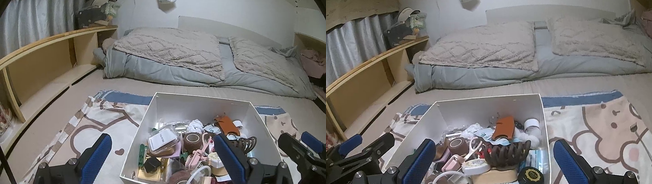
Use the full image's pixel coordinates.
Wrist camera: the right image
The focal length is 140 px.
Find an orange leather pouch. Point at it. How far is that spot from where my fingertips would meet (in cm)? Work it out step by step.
Where the fingertips would meet: at (496, 138), depth: about 12.9 cm
Orange leather pouch: at (504, 127), depth: about 31.0 cm
Ahead = object depth - fingertip depth = 31.0 - 12.9 = 18.1 cm
Right of the fingertips: about 2.0 cm
Down from the fingertips: about 2.7 cm
Distance = sqrt(ahead^2 + right^2 + down^2) = sqrt(18.1^2 + 2.0^2 + 2.7^2) = 18.4 cm
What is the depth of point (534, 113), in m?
0.351
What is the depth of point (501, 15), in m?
0.909
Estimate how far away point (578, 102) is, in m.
0.428
